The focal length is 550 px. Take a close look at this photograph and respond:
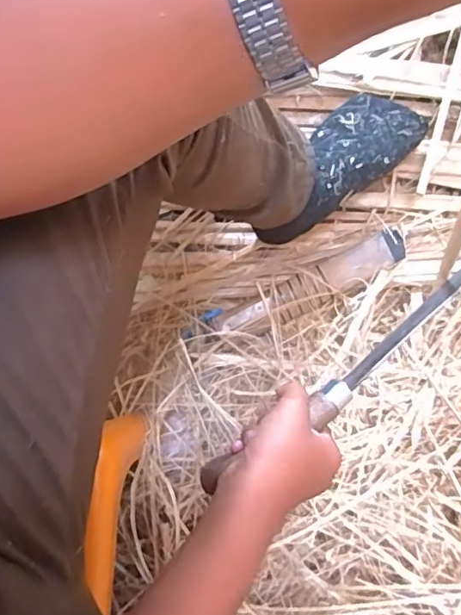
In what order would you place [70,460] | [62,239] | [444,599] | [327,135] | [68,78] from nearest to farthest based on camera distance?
[68,78] < [62,239] < [70,460] < [444,599] < [327,135]

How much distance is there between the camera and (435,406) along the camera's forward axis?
0.623 meters

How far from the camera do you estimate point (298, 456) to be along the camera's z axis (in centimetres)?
40.2

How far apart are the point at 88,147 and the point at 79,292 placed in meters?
0.118

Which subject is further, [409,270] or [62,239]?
[409,270]

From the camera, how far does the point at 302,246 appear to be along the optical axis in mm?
726

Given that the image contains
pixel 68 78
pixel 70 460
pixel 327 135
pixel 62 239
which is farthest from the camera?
pixel 327 135

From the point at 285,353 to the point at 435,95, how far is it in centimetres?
37.4

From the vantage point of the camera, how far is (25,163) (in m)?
0.221

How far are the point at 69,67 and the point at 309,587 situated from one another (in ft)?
1.760

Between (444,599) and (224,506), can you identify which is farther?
(444,599)

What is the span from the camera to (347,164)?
63.7 centimetres

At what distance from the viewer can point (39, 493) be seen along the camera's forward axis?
1.168 ft

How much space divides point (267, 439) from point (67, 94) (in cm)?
28.0

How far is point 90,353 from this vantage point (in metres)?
0.346

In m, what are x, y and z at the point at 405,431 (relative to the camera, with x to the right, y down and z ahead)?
(0.192, 0.135, 0.600)

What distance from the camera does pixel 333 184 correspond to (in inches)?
24.87

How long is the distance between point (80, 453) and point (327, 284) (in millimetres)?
393

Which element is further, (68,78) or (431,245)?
(431,245)

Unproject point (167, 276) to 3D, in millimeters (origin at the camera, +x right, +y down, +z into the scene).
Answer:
(-85, -43, 737)

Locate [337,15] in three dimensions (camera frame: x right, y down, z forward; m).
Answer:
(0.037, -0.100, 0.183)

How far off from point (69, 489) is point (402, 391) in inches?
16.20

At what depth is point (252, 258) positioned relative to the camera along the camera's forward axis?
727 mm
